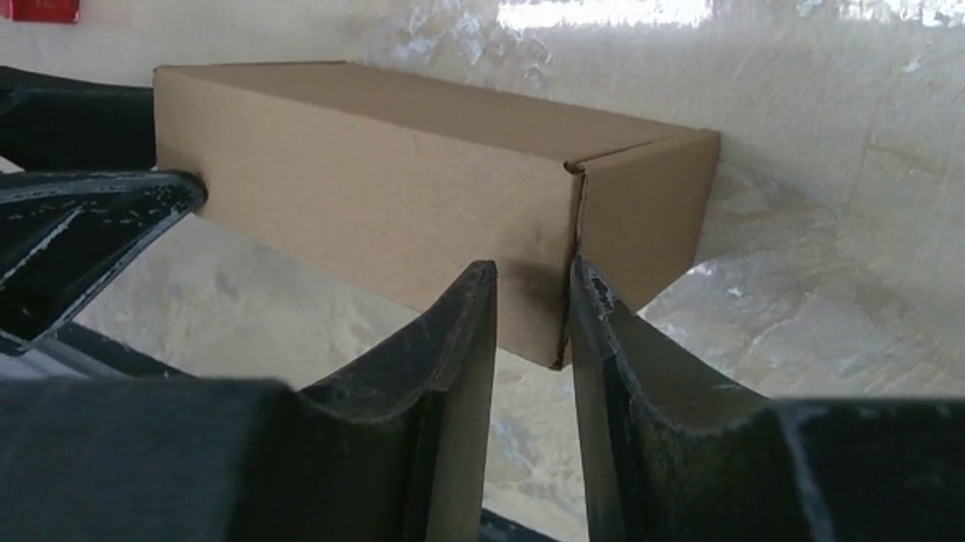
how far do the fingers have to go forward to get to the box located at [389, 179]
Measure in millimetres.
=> 31
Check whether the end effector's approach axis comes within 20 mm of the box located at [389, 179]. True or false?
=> false
